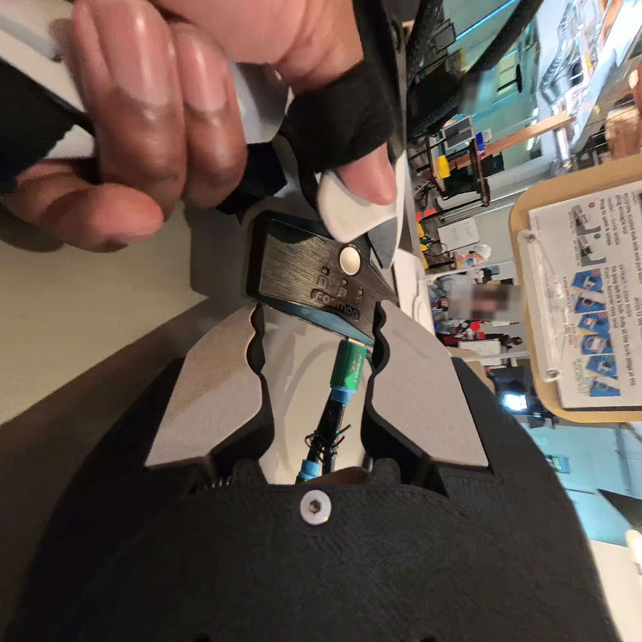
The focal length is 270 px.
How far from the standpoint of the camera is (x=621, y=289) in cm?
34.8

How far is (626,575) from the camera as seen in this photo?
1.339 feet

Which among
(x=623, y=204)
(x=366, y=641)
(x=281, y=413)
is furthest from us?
(x=623, y=204)

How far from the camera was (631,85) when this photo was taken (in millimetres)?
3628

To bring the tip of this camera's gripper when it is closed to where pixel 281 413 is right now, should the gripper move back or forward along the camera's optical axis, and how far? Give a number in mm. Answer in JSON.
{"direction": "forward", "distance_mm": 24}

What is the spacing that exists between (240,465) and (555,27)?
313.61 inches

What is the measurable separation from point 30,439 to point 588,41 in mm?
7405

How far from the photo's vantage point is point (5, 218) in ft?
0.28

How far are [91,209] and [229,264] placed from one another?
0.09 metres

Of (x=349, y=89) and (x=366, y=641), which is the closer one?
(x=366, y=641)

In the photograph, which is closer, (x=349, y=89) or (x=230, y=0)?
(x=230, y=0)

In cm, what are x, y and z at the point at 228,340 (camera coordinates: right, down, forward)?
(-3.4, 0.7, 9.9)

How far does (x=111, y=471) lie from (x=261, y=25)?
0.10 meters

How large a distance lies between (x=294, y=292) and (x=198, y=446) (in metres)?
0.07

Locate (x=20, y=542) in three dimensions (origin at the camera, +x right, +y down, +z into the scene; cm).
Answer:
(-8.7, 6.4, 7.8)

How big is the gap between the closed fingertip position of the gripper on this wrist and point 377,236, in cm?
4.8

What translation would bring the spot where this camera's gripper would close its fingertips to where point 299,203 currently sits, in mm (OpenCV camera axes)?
(-11, -54, -1)

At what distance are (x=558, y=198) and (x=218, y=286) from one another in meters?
0.47

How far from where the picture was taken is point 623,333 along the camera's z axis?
0.35 metres

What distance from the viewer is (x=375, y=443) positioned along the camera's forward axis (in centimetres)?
7.3

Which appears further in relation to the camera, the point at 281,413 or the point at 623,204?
the point at 623,204

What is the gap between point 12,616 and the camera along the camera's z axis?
75mm

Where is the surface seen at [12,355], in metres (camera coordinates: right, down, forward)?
(-0.093, 0.010, 0.081)

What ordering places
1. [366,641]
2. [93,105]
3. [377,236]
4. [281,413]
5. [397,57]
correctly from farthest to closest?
[281,413] > [377,236] > [397,57] > [93,105] > [366,641]

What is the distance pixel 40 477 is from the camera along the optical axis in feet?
0.27

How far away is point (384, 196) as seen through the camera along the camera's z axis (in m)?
0.10

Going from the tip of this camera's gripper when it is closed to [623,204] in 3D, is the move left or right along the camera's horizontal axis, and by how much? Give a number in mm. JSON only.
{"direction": "right", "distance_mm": 385}
